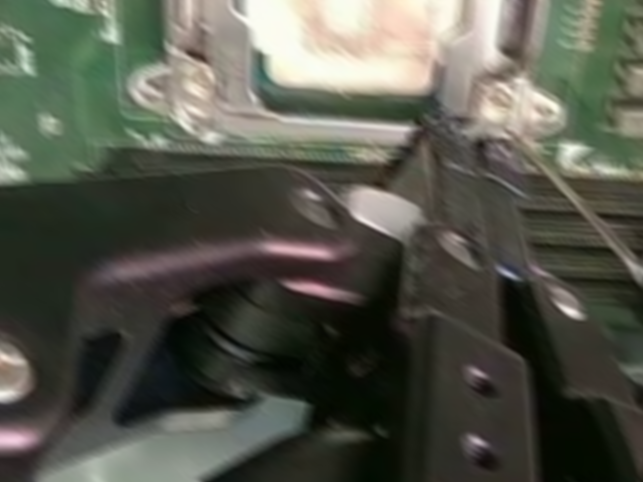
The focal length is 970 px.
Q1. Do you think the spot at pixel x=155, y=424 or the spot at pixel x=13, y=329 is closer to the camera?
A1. the spot at pixel x=13, y=329

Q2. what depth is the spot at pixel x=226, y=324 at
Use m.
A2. 0.106 m

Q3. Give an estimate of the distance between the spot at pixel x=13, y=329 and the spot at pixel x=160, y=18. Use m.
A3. 0.160 m

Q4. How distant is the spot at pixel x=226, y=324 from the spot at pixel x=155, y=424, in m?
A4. 0.013 m

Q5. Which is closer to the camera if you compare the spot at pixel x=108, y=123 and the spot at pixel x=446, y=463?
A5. the spot at pixel x=446, y=463

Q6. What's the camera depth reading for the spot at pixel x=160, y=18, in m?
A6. 0.223 m

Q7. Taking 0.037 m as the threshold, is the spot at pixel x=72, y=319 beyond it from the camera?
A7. yes

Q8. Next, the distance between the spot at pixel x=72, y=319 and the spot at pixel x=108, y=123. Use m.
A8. 0.167 m

